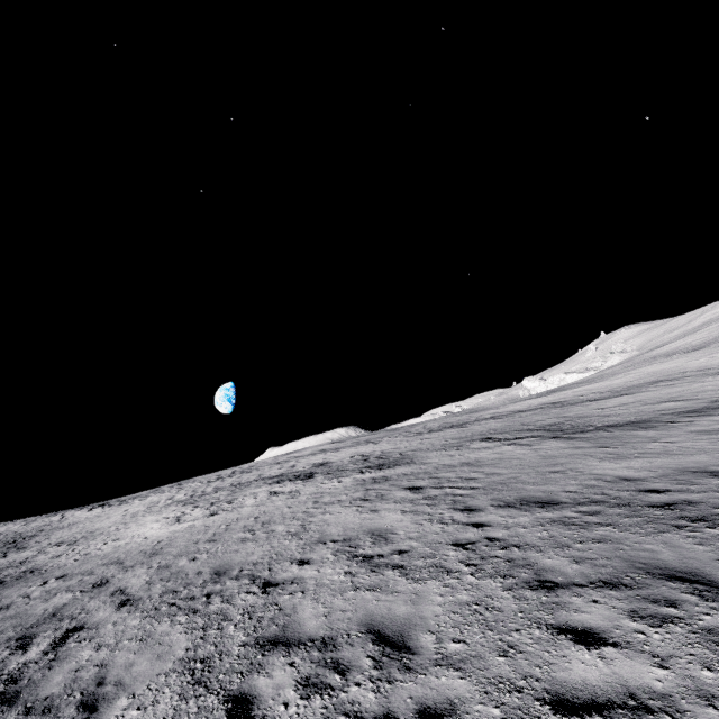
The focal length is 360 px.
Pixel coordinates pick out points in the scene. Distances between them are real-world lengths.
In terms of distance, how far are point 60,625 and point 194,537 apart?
19.4 ft

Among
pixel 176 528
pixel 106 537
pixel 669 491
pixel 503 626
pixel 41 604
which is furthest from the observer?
pixel 106 537

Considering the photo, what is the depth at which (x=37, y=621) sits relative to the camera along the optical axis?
8562 millimetres

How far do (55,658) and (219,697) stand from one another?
4269 mm

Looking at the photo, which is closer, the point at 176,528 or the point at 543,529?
the point at 543,529

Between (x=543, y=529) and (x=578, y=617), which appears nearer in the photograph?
(x=578, y=617)

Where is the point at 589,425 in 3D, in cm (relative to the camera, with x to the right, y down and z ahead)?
(1231, 352, 1927)

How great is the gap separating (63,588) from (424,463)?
566 inches

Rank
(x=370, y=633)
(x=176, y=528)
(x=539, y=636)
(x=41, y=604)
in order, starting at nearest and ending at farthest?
(x=539, y=636) → (x=370, y=633) → (x=41, y=604) → (x=176, y=528)

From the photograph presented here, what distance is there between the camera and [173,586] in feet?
28.5

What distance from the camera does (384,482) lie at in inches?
606

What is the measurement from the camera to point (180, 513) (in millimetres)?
22609

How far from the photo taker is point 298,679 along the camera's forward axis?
177 inches

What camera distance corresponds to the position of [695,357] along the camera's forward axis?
39.5m

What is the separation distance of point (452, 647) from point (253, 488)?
923 inches

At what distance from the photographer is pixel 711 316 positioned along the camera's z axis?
7319 cm

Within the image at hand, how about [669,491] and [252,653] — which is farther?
[669,491]

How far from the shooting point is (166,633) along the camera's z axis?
6430mm

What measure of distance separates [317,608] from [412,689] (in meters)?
2.58

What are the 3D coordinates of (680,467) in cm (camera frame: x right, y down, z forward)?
(854, 289, 957)

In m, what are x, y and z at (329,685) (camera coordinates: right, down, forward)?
(-0.35, 3.88, 4.27)

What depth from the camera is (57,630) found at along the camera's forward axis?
7648 millimetres

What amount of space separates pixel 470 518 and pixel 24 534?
4728 cm
